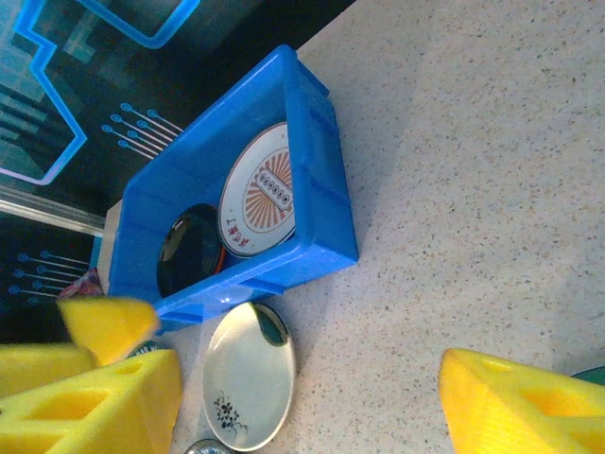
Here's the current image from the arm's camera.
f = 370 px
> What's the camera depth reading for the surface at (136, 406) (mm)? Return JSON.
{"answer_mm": 70}
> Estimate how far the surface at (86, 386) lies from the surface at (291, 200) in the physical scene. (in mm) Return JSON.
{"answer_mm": 360}
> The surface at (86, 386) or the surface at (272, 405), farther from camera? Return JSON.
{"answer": "surface at (272, 405)"}
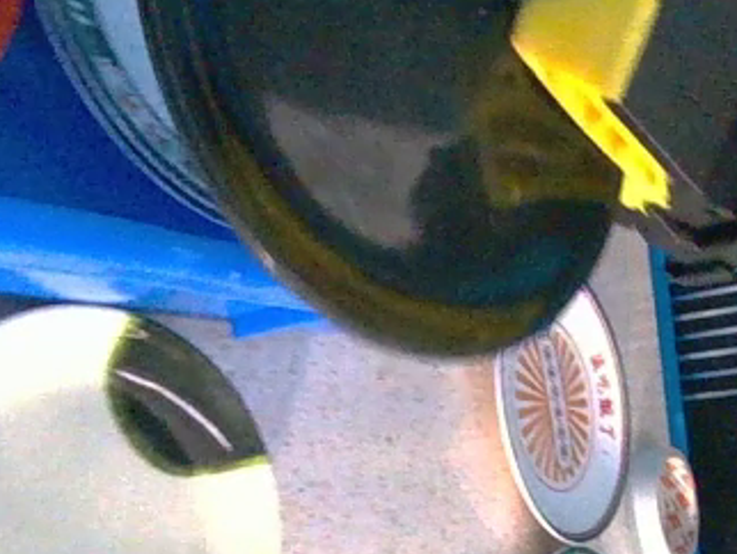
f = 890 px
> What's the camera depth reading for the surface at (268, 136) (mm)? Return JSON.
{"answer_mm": 176}
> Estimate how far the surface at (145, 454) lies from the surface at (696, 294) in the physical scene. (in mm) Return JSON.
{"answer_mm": 614}
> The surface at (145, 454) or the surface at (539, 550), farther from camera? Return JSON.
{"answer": "surface at (539, 550)"}
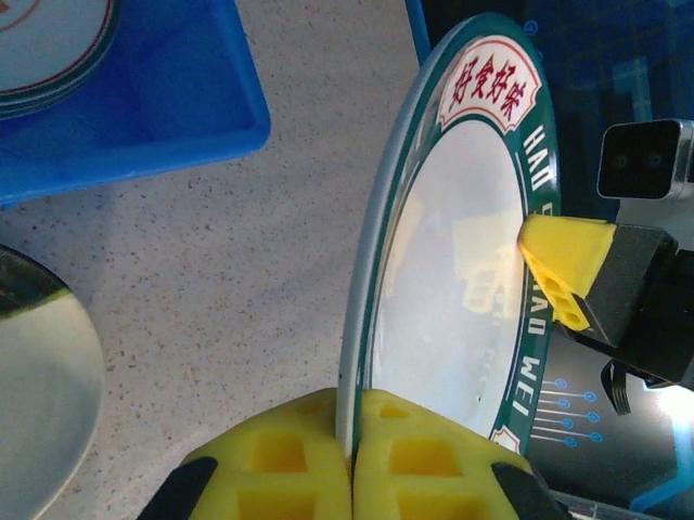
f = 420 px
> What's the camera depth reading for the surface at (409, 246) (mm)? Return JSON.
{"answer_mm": 125}
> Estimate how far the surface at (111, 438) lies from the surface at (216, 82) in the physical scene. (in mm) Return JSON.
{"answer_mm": 209}
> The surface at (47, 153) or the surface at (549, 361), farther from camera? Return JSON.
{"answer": "surface at (549, 361)"}
